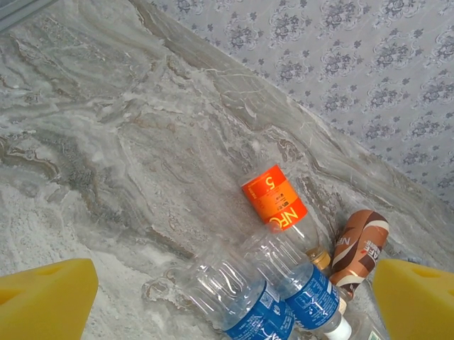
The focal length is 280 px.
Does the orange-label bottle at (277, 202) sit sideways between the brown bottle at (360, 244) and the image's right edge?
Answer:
no
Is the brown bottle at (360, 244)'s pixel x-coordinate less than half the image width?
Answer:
no
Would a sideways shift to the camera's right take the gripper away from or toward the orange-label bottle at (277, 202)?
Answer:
toward
